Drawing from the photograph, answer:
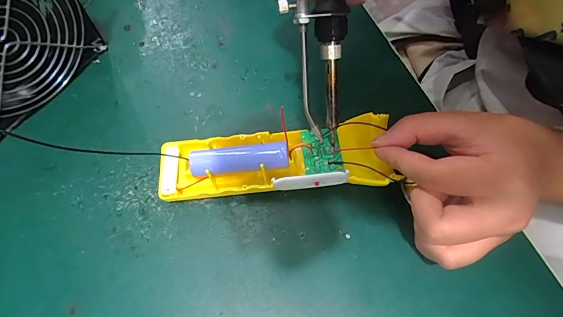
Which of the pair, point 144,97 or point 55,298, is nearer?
point 55,298

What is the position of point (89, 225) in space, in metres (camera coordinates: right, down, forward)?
(-0.134, 0.047, 0.240)

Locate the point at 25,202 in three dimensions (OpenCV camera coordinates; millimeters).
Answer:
(-183, 32, 247)

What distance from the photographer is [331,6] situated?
19.5 cm

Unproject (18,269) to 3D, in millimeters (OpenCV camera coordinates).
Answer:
(-174, 73, 228)

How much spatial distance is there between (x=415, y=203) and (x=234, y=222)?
120 millimetres

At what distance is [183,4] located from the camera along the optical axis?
0.327 m

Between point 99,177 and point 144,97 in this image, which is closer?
point 99,177

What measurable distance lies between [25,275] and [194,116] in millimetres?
156

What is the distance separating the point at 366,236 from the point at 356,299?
0.136 feet

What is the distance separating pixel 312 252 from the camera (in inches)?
9.21

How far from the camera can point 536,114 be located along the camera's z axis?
27.5 centimetres

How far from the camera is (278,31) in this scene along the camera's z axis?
1.027 feet

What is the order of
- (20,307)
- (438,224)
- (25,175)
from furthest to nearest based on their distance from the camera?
(25,175), (20,307), (438,224)

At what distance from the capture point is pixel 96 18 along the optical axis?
0.318m

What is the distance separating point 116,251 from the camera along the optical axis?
234 mm

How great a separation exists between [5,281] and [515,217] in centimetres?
31.1

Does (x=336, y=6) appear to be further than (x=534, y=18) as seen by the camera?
No

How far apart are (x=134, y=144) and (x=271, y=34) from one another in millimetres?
153

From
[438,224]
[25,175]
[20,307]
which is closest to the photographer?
[438,224]

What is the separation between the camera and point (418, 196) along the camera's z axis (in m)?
0.202

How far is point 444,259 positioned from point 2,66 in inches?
12.25

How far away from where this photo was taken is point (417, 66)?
383mm
